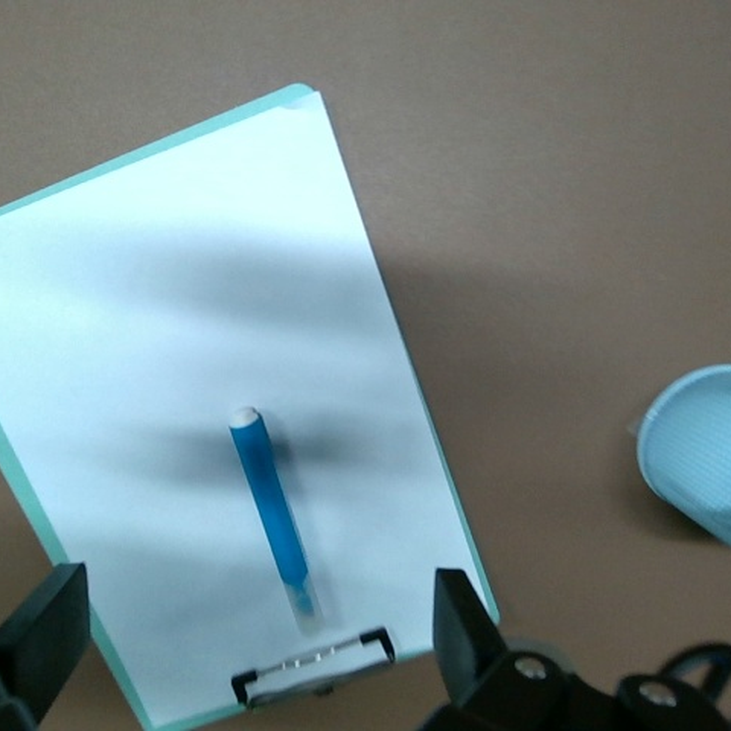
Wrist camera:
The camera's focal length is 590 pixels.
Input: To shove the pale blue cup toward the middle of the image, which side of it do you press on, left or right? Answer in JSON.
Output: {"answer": "right"}
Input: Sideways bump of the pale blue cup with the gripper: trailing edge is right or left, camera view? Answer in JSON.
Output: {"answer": "left"}
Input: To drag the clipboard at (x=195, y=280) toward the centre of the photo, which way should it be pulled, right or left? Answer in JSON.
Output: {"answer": "right"}
